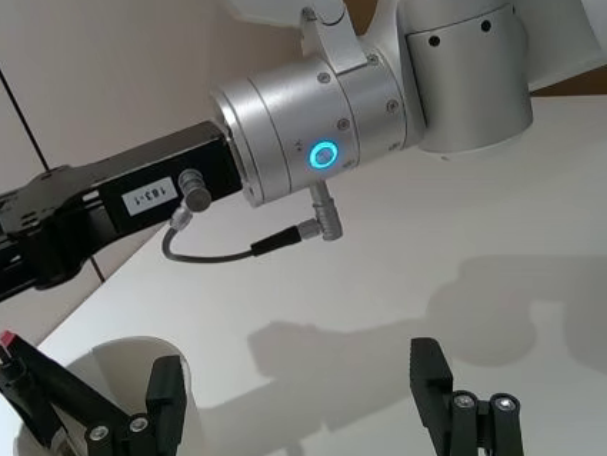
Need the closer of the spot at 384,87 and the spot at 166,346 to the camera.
the spot at 384,87
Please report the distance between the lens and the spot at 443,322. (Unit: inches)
17.8 in
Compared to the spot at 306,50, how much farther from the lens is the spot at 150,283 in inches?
11.8 in
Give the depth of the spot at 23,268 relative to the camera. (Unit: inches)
7.9 in
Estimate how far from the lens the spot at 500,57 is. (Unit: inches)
9.5 in
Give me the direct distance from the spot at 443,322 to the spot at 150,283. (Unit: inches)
11.0 in
